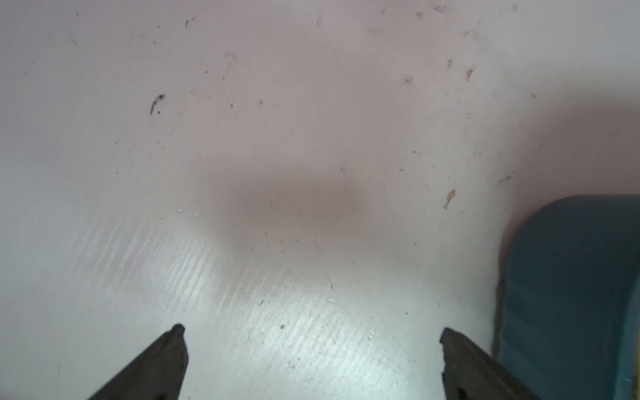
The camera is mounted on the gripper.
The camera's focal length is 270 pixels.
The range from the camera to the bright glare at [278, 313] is 5.5 inches.
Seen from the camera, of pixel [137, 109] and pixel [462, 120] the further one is pixel [462, 120].
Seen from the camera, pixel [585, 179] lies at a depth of 6.3 inches.
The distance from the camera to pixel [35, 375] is 4.9 inches.
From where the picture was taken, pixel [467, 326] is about 6.2 inches away.
